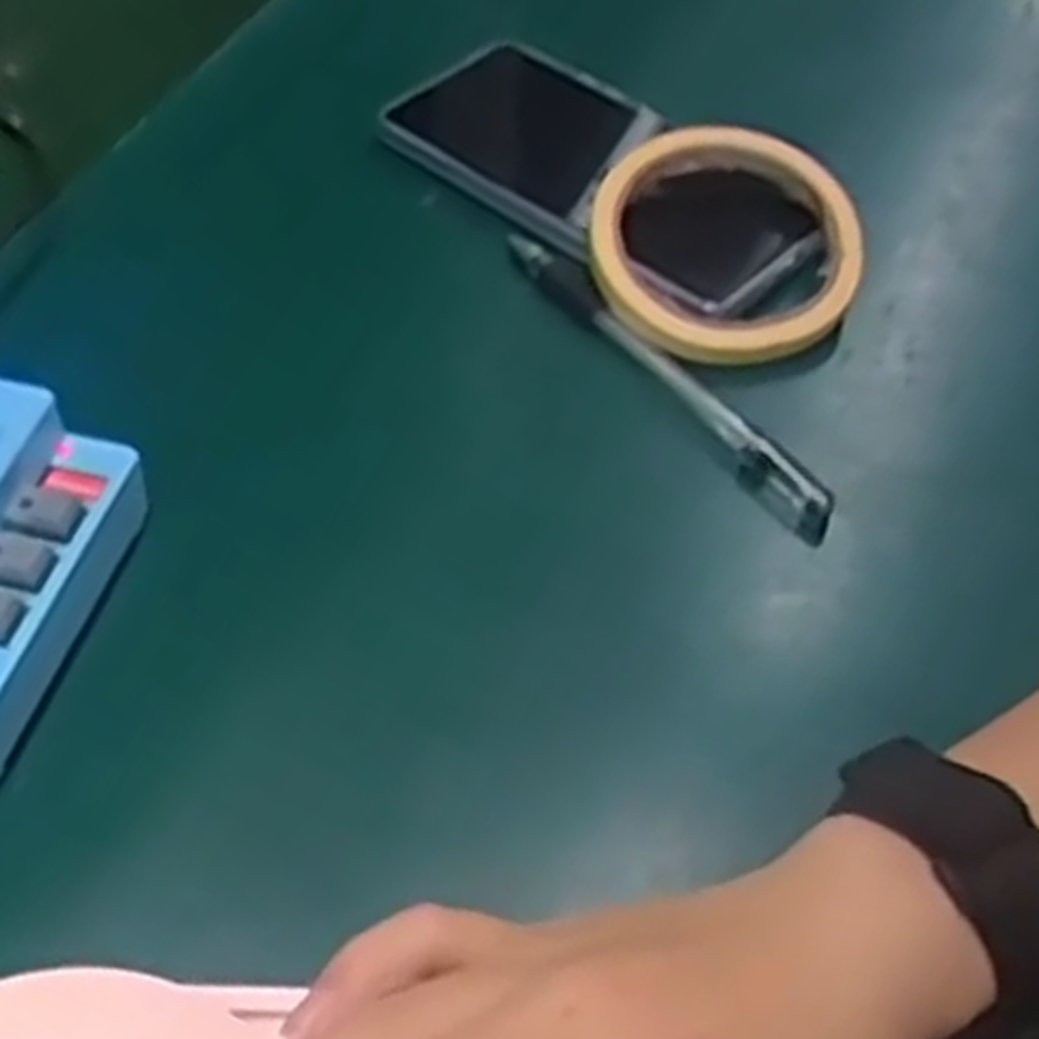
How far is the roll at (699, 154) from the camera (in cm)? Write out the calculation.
Edge pixels: (589, 244), (865, 244)
Real size across the view ~ 9.4 cm
Size in pixels = 865 - 589 = 276 px
Focal length ~ 1530 px
Depth = focal length * real size / size in pixels = 1530 * 9.4 / 276 = 52.1 cm
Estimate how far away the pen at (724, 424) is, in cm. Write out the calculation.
Edge pixels: (511, 234), (826, 532)
Real size across the view ~ 14.3 cm
Size in pixels = sqrt((826 - 511)**2 + (532 - 234)**2) = 434 px
Depth = focal length * real size / size in pixels = 1530 * 14.3 / 434 = 50.4 cm
